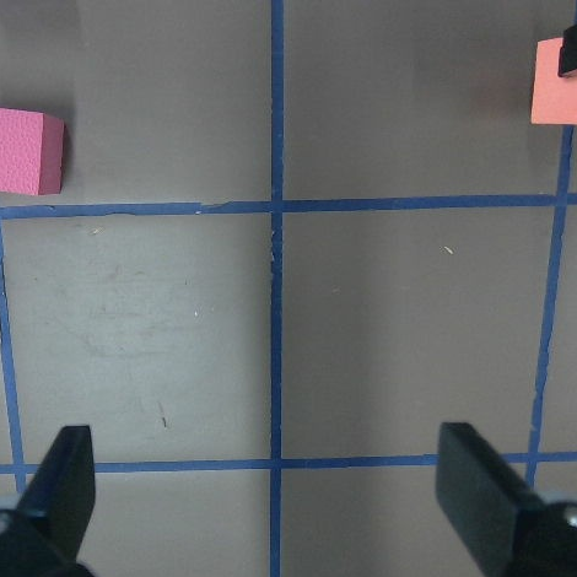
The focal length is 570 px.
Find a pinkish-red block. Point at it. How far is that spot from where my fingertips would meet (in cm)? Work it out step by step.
Where the fingertips would meet: at (265, 432), depth ≈ 15.9 cm
Pinkish-red block: at (7, 147), depth ≈ 41.8 cm
Forward = object depth - fingertip depth = 41.8 - 15.9 = 25.9 cm
Right of the fingertips ≈ -16.9 cm
Down from the fingertips ≈ -14.5 cm
Distance = √(forward² + right² + down²) = √(25.9² + (-16.9)² + (-14.5)²) = 34.2 cm
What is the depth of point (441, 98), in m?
0.470
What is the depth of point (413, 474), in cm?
54.6
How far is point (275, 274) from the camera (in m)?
0.503
